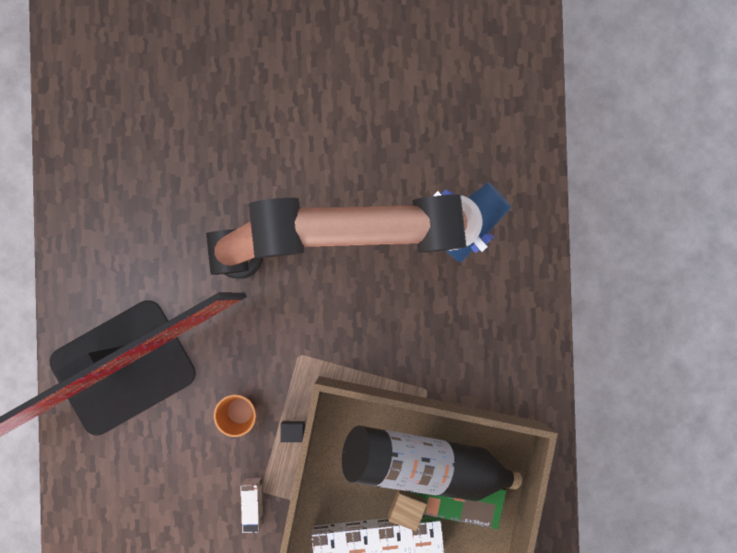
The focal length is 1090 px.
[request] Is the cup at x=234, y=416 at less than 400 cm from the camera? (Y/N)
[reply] Y
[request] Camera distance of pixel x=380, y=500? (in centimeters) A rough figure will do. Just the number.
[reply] 192
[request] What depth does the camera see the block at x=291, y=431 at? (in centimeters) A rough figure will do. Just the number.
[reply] 189
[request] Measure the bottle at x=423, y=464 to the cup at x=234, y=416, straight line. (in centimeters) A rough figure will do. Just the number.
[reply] 40
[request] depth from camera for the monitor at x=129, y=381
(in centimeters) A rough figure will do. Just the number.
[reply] 192
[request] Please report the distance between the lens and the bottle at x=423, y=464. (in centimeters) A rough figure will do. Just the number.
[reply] 169
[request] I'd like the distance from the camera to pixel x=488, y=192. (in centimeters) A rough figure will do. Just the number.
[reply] 160
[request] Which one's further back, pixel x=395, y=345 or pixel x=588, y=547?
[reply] pixel x=588, y=547
